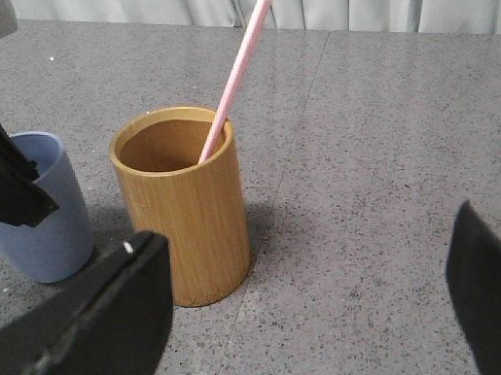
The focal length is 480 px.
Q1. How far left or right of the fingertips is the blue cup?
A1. Left: 188 mm

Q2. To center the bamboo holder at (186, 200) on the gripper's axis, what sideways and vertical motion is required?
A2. Left: 74 mm / down: 78 mm

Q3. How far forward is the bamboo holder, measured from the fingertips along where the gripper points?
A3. About 171 mm

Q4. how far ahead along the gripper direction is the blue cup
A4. About 209 mm

